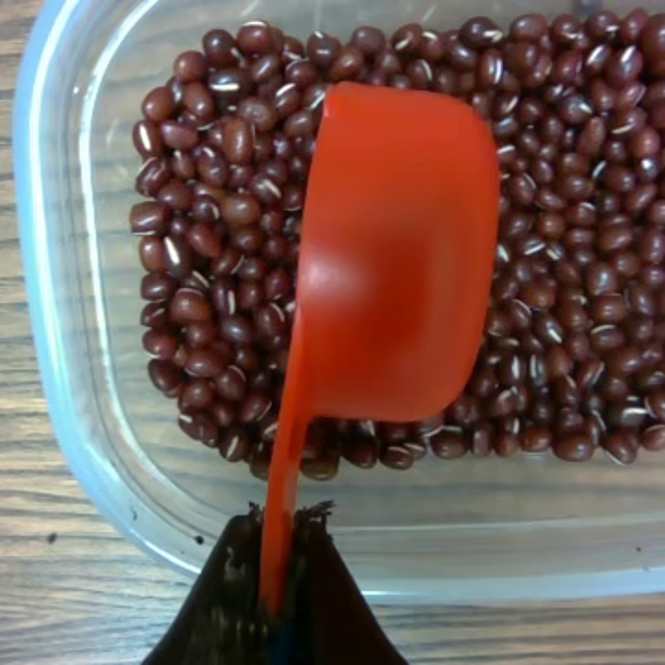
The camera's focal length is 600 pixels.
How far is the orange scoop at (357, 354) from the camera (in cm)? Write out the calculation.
True size ≈ 3.0 cm
Edge pixels: (290, 345), (470, 369)
Size in pixels = √((470 - 290)² + (369 - 345)²) = 182 px
Depth = focal length · true size / size in pixels = 600 · 3.0 / 182 = 9.9 cm
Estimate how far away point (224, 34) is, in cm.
13.1
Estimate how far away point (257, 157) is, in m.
0.132
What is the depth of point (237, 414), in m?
0.137
